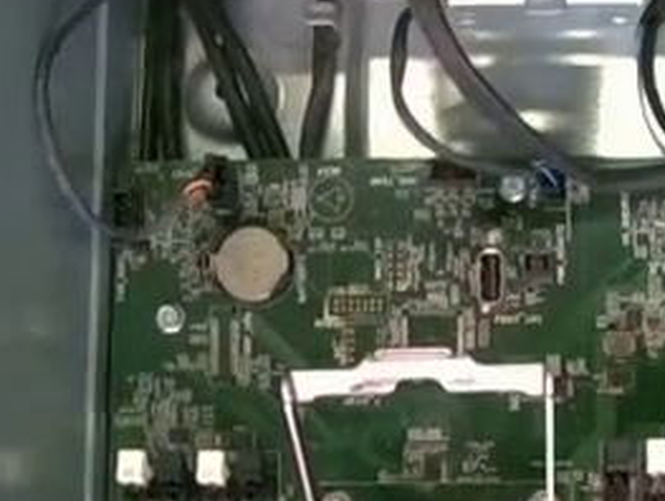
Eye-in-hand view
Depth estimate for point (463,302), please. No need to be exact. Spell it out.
Twenty-seven centimetres
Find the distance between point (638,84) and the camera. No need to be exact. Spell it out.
Twenty-nine centimetres
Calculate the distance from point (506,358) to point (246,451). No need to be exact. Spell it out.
Seven centimetres
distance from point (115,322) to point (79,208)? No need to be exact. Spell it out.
Four centimetres
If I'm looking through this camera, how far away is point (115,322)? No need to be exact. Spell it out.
Twenty-nine centimetres
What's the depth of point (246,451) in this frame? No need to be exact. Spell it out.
Twenty-six centimetres
